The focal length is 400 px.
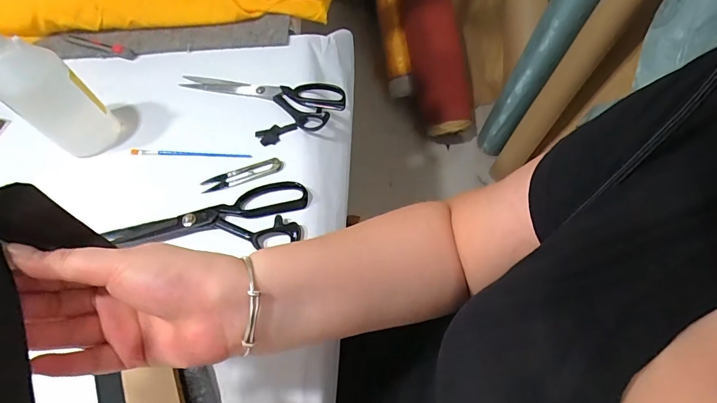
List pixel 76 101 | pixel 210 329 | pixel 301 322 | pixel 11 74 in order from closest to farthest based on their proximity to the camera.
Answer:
pixel 210 329
pixel 301 322
pixel 11 74
pixel 76 101

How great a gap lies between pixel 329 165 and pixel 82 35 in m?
0.471

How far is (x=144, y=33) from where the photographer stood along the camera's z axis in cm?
62.5

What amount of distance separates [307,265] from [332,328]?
5.1 cm

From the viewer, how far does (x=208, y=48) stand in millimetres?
607

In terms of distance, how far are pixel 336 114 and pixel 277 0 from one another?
224 mm

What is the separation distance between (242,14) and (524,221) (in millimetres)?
554

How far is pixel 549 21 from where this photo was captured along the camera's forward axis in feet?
2.859

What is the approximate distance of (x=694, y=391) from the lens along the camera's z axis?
16.2 cm

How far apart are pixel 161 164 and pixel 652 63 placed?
79.1 centimetres

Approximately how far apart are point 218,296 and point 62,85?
381 mm

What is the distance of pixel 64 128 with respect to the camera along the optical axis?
48.6cm

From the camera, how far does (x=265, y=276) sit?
0.907ft

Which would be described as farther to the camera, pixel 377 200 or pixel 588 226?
pixel 377 200

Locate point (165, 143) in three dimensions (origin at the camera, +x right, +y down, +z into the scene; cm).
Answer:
(-25.8, -7.9, 53.6)

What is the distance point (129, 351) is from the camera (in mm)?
268

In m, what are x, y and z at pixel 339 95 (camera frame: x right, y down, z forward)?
(-0.027, -0.150, 0.562)

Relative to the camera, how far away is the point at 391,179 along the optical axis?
4.137 feet

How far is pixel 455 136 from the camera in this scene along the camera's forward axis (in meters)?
1.355

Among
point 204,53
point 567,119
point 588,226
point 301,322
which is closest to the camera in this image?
point 588,226

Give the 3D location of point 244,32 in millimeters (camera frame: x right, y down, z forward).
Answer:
(-178, -264, 618)

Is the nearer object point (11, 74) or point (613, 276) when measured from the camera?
point (613, 276)

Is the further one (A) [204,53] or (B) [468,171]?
(B) [468,171]
